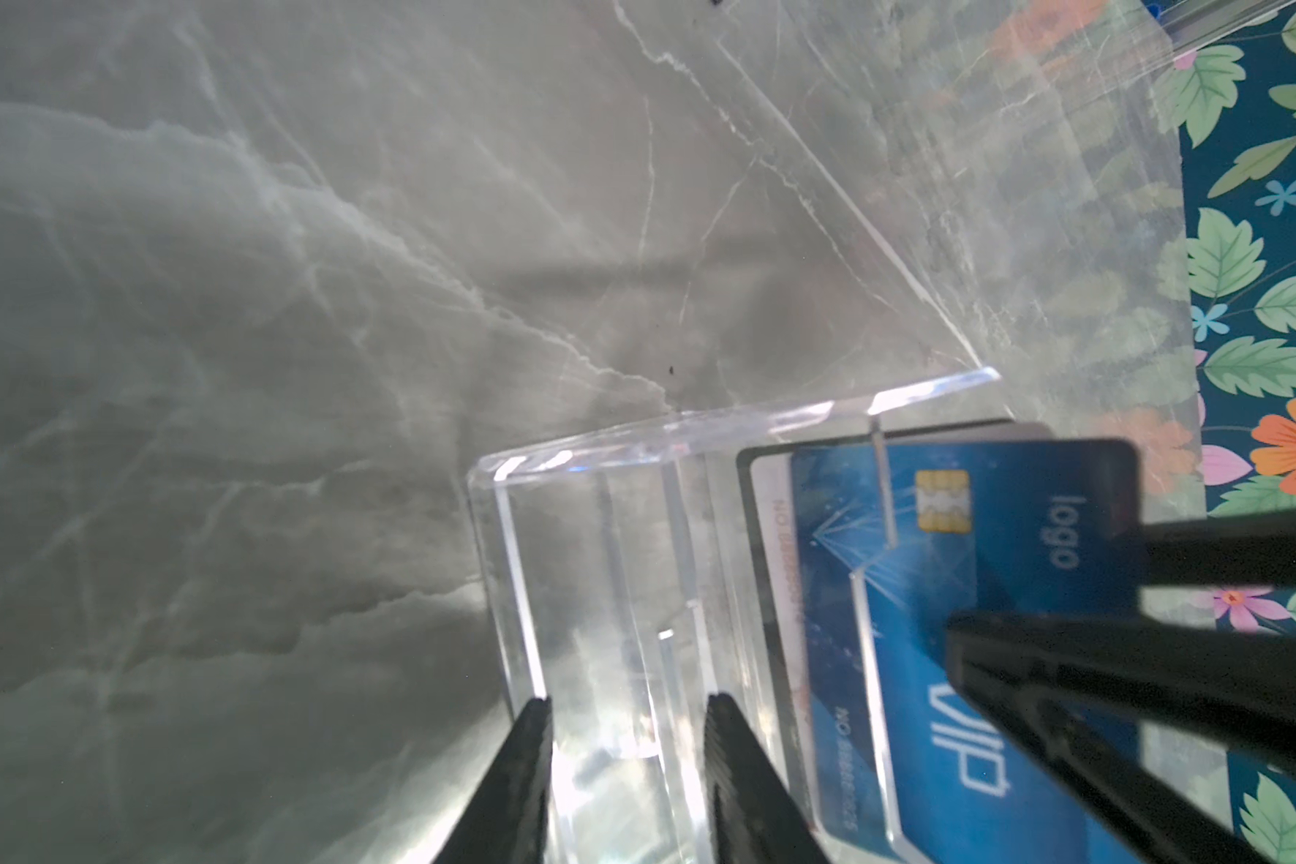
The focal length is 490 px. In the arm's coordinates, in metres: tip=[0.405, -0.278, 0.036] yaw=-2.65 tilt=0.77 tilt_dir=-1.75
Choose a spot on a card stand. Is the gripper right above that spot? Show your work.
Card stand: at (603, 609)
Spot straight below the gripper: (572, 681)
Error right in the picture ≈ 0.008 m
Error up in the picture ≈ 0.015 m
Picture right, in the arm's axes = (cos(yaw), sin(yaw)) = (cos(-2.65), sin(-2.65)) = (-0.882, -0.472)
Picture up, in the arm's axes = (-sin(yaw), cos(yaw)) = (0.472, -0.882)
Move = error right × picture right + error up × picture up = 0.008 × (-0.882, -0.472) + 0.015 × (0.472, -0.882) = (0.000, -0.017) m
Goal = tip + move = (0.405, -0.278) + (0.000, -0.017) = (0.405, -0.295) m
Length of the move = √(0.000² + (-0.017)²) = 0.017 m
Lined up (within 0.02 m)? 0.017 < 0.02, so yes
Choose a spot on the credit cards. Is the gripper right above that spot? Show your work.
Credit cards: at (1023, 488)
Spot straight below the gripper: (572, 681)
Error right in the picture ≈ 0.046 m
Error up in the picture ≈ 0.042 m
Picture right, in the arm's axes = (cos(yaw), sin(yaw)) = (cos(-2.65), sin(-2.65)) = (-0.882, -0.472)
Picture up, in the arm's axes = (-sin(yaw), cos(yaw)) = (0.472, -0.882)
Move = error right × picture right + error up × picture up = 0.046 × (-0.882, -0.472) + 0.042 × (0.472, -0.882) = (-0.021, -0.059) m
Goal = tip + move = (0.405, -0.278) + (-0.021, -0.059) = (0.384, -0.337) m
Length of the move = √((-0.021)² + (-0.059)²) = 0.063 m
Lined up (within 0.02 m)? 0.063 ≥ 0.02, so no
